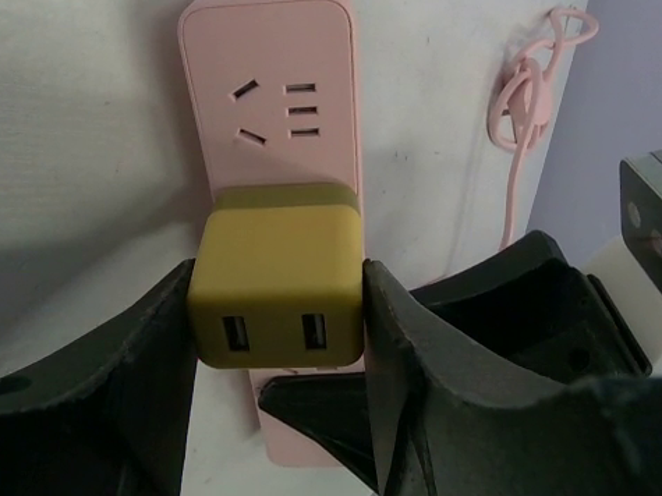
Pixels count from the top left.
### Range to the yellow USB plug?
About 12.4 centimeters

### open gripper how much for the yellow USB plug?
About 3.8 centimeters

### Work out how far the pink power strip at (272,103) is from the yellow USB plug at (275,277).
About 4.5 centimeters

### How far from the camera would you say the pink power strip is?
About 13.9 centimeters

